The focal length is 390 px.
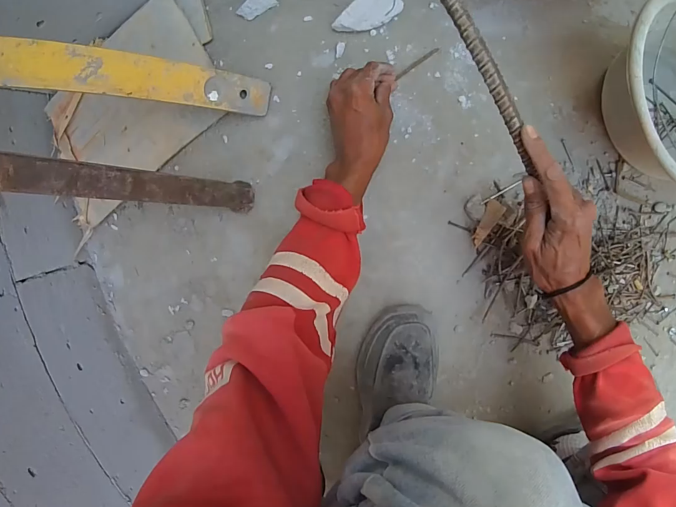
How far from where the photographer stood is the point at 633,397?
0.873 ft

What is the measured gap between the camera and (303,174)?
0.525m

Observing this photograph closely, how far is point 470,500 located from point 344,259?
294 mm

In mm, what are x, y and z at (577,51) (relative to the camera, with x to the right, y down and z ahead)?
(335, -279, 407)

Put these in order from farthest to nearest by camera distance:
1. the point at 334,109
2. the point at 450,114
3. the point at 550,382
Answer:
the point at 550,382 → the point at 450,114 → the point at 334,109

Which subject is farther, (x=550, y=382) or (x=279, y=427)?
(x=550, y=382)

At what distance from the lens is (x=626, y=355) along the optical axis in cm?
28.5

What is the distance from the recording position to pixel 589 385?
306 millimetres

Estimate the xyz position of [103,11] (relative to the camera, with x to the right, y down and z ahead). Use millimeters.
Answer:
(-395, -371, 441)

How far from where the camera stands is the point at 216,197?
48.7 centimetres

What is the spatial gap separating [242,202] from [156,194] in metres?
0.145

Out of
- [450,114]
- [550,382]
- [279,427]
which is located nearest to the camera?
[279,427]

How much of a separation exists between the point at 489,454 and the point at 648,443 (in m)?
0.263

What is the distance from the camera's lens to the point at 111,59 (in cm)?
32.1

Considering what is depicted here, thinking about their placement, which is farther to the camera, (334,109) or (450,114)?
(450,114)

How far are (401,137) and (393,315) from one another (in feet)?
0.774

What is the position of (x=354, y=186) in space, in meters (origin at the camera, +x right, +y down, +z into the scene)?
(0.018, -0.074, 0.420)

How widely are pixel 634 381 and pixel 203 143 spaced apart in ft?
2.079

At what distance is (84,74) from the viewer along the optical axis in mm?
303

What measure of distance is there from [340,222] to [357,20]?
280 mm

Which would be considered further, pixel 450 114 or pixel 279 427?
pixel 450 114

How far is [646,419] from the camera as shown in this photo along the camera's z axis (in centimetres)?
25.0

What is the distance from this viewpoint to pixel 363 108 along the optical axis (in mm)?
407
